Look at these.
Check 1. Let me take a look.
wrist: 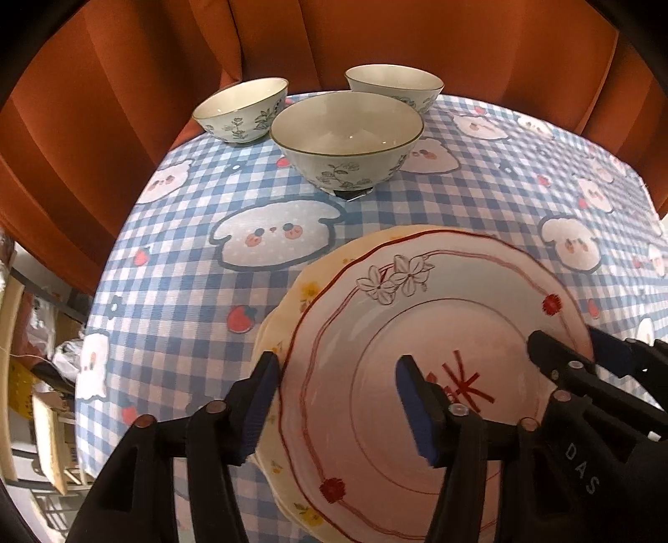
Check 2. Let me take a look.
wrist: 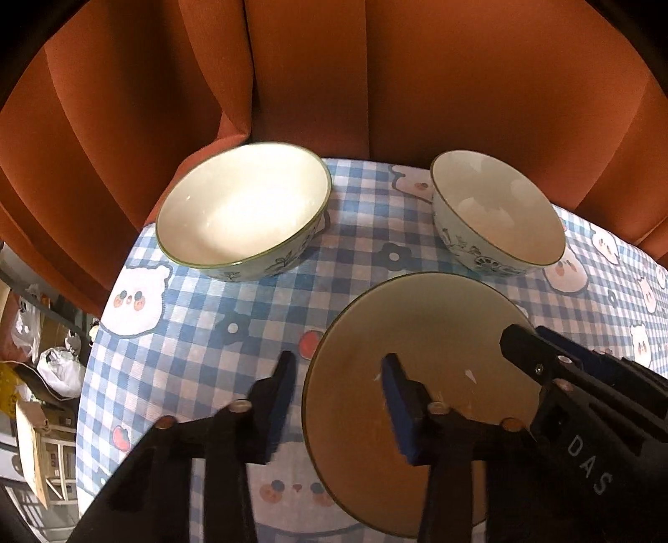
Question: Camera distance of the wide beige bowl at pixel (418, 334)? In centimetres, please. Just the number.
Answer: 12.9

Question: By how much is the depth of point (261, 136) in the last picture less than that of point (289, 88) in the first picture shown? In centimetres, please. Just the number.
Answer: 9.3

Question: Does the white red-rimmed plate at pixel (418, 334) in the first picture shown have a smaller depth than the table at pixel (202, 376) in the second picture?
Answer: Yes

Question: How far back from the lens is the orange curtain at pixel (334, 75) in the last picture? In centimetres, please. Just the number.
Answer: 17.1

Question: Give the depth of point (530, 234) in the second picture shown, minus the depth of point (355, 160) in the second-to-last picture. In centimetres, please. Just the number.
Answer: 2.6

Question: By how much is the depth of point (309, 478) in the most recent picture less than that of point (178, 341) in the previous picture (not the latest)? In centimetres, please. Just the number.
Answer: 4.3

